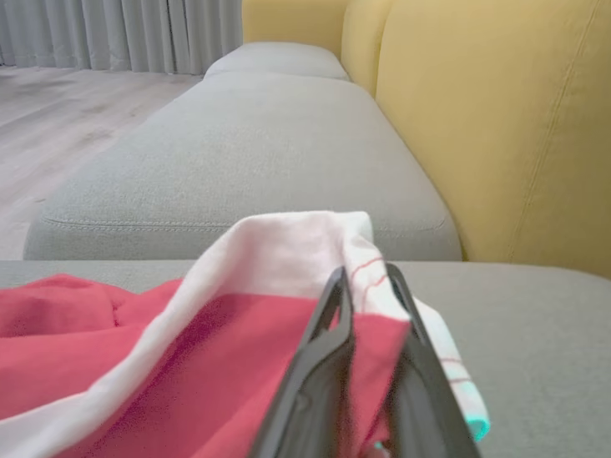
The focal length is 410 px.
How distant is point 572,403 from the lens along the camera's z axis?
0.753 feet

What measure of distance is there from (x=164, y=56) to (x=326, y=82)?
250.3 centimetres

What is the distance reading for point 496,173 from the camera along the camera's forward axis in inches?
20.02

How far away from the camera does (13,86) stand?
2721mm

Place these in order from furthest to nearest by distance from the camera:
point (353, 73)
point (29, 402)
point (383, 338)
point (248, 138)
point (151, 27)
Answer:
1. point (151, 27)
2. point (353, 73)
3. point (248, 138)
4. point (29, 402)
5. point (383, 338)

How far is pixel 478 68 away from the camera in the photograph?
577 mm

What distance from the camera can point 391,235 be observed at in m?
0.523

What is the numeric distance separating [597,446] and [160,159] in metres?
0.598

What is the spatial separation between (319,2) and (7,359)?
2.653 meters

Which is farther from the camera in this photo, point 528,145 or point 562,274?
point 528,145

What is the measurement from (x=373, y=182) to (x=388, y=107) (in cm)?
66.8

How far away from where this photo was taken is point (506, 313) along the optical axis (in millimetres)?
315

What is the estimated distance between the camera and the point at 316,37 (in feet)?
8.216

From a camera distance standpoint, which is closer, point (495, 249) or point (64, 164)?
point (495, 249)

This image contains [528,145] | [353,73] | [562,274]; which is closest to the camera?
[562,274]

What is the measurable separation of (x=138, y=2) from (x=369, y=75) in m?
2.468

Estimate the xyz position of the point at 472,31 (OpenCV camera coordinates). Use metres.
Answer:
(0.258, -0.308, 0.619)

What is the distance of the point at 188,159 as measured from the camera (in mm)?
621

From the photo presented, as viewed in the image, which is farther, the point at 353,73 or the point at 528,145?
the point at 353,73

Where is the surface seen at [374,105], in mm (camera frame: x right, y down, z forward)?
(188, -337, 1120)

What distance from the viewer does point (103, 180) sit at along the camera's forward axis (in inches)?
22.57

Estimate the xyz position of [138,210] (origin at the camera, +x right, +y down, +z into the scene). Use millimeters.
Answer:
(-200, -22, 529)

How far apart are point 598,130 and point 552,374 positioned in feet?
0.986
